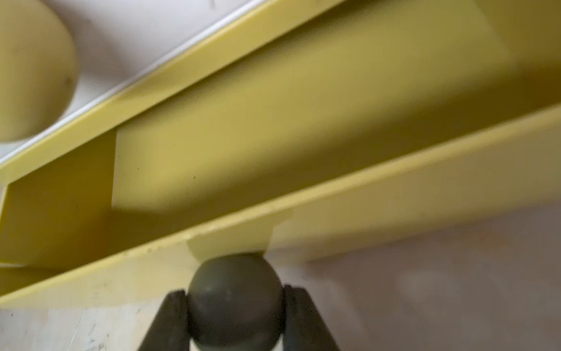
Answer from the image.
Prompt: How far does the surface at x=340, y=269 lie from the point of view of this shot? Tell me briefly.
Response: 12 centimeters.

Prompt: For this image, determine the depth of the surface at x=430, y=305. Answer in a sentence.
Response: It's roughly 11 centimeters from the lens.

Prompt: Estimate how far from the lens the surface at x=27, y=232 is. Tell me briefly.
Response: 13 centimeters, roughly.

Prompt: From where this photo was taken, how far away is the surface at x=184, y=3? Answer in a sentence.
Response: I'd estimate 7 centimeters.

Prompt: Report the depth value at the surface at x=45, y=216. Tell me briefly.
Response: 14 centimeters.

